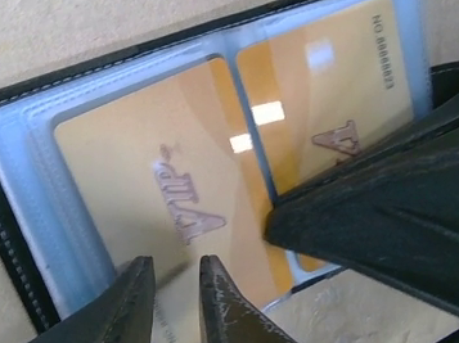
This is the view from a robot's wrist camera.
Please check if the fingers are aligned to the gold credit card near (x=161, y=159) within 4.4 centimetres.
Yes

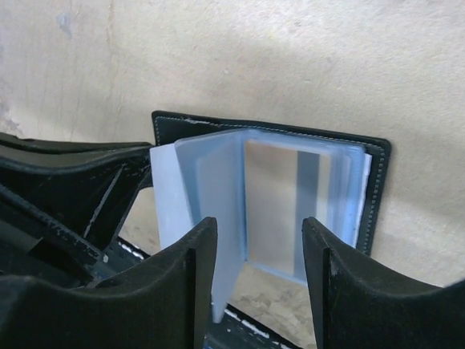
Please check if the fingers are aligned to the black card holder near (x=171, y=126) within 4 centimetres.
No

